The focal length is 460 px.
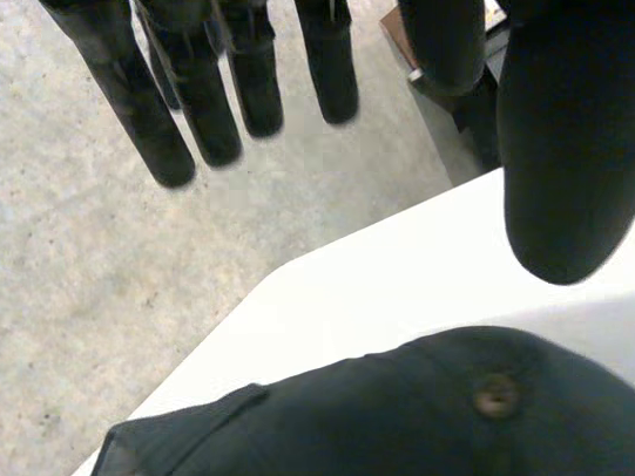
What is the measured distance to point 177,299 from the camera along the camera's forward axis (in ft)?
2.476

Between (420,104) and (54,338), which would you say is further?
(420,104)

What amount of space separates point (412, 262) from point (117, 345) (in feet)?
1.466

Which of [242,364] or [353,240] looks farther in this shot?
[353,240]

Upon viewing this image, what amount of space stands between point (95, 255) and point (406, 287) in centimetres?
48.2

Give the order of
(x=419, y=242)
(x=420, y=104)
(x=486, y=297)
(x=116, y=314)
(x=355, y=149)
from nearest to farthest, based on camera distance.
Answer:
(x=486, y=297) < (x=419, y=242) < (x=116, y=314) < (x=355, y=149) < (x=420, y=104)

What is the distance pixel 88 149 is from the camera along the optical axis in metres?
0.732

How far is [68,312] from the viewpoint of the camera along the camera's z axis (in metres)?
0.639

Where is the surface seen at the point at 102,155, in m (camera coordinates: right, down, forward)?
(-0.348, -0.134, 0.746)

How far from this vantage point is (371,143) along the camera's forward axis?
1.294m

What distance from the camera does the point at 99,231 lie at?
2.307 feet

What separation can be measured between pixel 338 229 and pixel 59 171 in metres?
0.588

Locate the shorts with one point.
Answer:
(416,437)

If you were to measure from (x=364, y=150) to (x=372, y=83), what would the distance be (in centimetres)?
28.3

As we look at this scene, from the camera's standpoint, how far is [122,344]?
2.210 feet

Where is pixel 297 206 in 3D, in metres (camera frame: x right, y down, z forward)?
(-0.043, -0.068, 1.011)

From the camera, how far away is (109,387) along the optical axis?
2.114 ft

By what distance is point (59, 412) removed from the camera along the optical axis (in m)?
0.595
